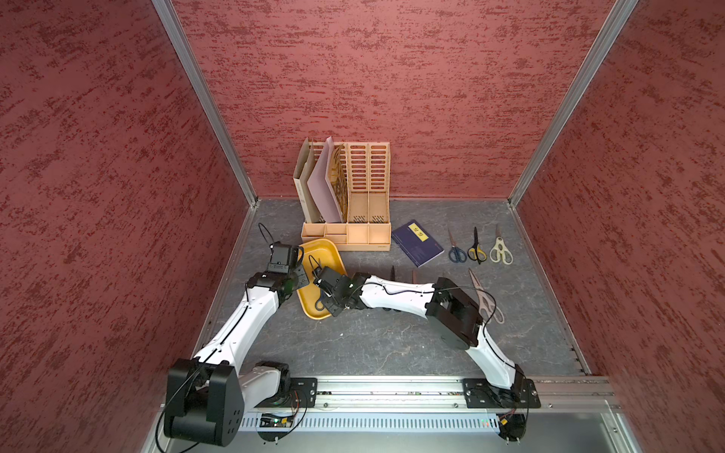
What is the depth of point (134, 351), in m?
0.65
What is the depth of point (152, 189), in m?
0.70
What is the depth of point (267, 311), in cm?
55.3
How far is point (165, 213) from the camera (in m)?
0.75
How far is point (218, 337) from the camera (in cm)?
46.2
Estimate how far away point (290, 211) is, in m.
1.20
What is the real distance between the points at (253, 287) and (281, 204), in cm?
69.4
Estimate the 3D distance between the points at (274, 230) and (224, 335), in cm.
69.8
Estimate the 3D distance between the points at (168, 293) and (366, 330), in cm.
57.8
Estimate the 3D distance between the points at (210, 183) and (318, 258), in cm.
45.9
